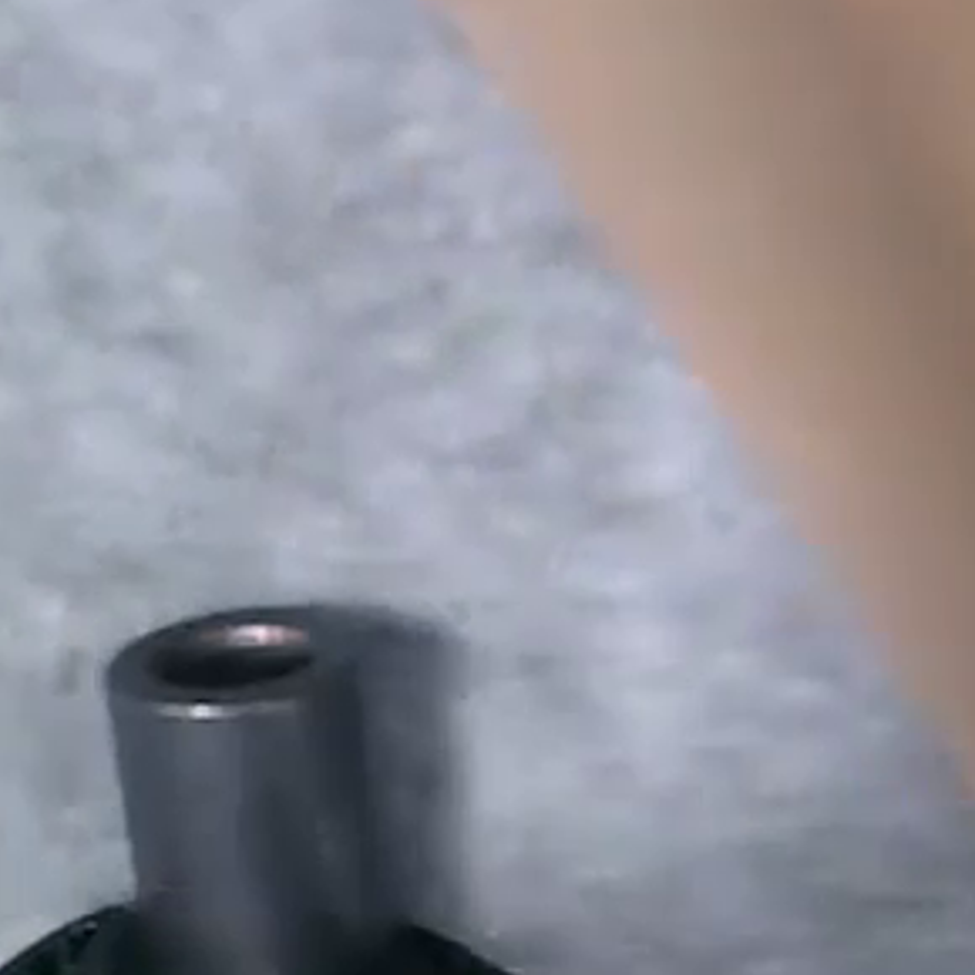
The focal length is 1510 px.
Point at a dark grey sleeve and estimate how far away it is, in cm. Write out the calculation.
Pixel: (243, 848)
Opposite edges: (140, 886), (387, 860)
Size in the image = sqrt((387 - 140)^2 + (886 - 860)^2) = 248 px
Real size: about 1.8 cm
Depth = focal length * real size / size in the image = 1510 * 1.8 / 248 = 11.0 cm
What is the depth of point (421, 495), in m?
0.108
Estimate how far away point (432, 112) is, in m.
0.098
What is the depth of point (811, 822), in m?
0.120
